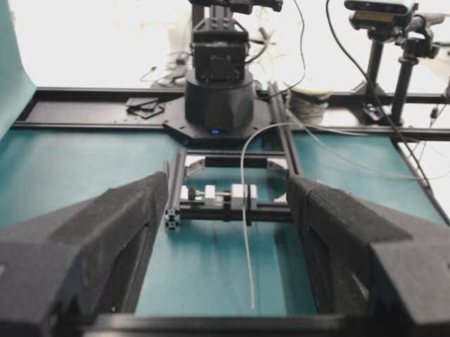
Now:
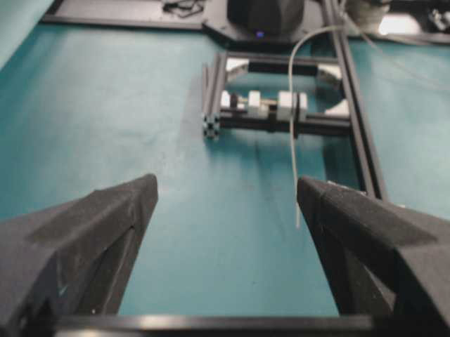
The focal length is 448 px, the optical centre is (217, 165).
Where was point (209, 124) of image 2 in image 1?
[170, 216]
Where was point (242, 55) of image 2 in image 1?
[199, 152]
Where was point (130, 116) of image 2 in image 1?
hidden
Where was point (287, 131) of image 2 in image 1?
[241, 219]
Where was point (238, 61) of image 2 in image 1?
[195, 157]
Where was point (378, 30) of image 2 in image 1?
[319, 124]
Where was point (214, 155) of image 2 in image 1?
[176, 245]
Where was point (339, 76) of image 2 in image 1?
[286, 166]
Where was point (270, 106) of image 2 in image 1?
[224, 197]
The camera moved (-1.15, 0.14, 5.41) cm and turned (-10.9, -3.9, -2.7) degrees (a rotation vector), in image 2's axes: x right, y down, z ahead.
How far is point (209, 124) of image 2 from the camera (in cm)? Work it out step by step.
Same point in image 1: (170, 216)
Lens distortion: small
Without the rotation = (170, 216) rotated by (10.9, 3.9, 2.7) degrees = (201, 129)
Shift in x = 201 - 209 = -8 px, too small to triangulate
Estimated depth: about 52.4 cm
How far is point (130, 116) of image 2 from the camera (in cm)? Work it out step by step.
Same point in image 1: hidden, so can't triangulate
Estimated depth: about 56.2 cm
